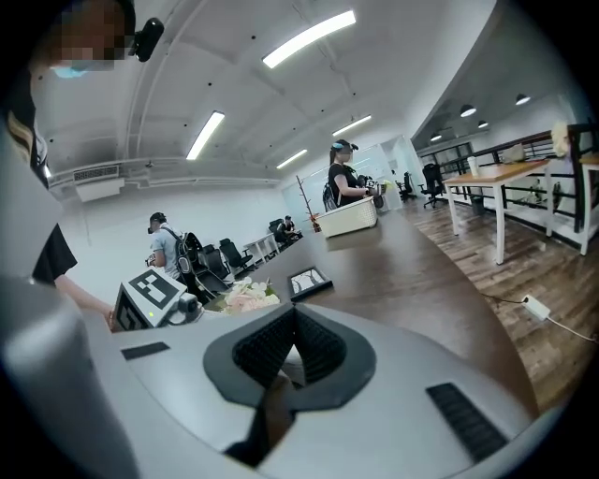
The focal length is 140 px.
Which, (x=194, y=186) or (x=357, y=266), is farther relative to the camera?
(x=194, y=186)

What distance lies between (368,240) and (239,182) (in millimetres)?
4777

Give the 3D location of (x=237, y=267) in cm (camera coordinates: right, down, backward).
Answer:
(-162.2, 83.8, -358.2)

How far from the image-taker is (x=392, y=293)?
22.4 cm

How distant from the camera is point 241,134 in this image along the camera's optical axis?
3.30 m

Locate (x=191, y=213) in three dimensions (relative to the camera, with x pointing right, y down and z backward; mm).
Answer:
(-2744, -571, -3135)

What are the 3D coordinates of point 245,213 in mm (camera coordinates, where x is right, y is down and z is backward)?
(-1726, -734, -4506)

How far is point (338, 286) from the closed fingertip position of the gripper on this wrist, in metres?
0.25

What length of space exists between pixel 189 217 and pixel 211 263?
1.36 metres

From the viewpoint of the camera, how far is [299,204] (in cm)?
555.7

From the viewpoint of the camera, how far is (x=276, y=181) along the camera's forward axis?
221.34 inches

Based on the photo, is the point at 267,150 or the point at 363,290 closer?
the point at 363,290

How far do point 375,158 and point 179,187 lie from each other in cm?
595.2

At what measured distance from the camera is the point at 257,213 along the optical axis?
4.87 metres

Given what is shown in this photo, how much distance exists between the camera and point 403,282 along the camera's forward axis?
0.23 meters

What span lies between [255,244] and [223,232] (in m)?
1.00

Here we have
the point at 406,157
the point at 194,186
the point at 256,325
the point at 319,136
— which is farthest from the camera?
the point at 319,136

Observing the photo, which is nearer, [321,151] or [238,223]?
[238,223]

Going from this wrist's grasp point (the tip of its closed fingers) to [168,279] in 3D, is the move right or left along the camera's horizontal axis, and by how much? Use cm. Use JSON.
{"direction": "left", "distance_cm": 17.4}

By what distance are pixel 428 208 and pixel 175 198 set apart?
6.57 metres

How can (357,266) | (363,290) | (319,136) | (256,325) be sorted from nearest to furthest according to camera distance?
1. (256,325)
2. (363,290)
3. (357,266)
4. (319,136)

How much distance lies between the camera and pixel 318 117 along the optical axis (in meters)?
3.70

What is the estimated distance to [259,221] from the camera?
4.86m

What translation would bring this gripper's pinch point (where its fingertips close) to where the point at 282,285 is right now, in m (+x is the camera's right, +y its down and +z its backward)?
(-0.045, 0.113, -0.347)

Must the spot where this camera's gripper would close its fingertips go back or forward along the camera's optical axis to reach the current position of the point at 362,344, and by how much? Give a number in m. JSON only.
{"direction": "back", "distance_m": 0.054}

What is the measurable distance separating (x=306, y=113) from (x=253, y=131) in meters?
1.66

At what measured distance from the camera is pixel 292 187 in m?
5.61
